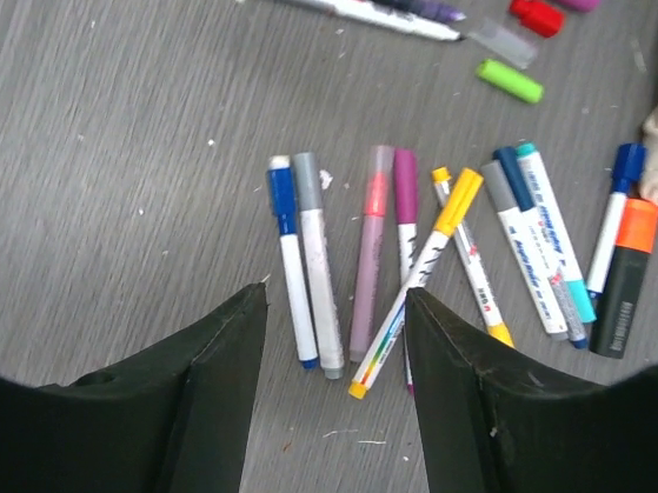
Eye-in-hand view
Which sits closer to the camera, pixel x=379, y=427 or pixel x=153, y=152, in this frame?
Pixel x=153, y=152.

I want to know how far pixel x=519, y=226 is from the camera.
27.7 cm.

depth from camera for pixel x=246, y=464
25.0 cm.

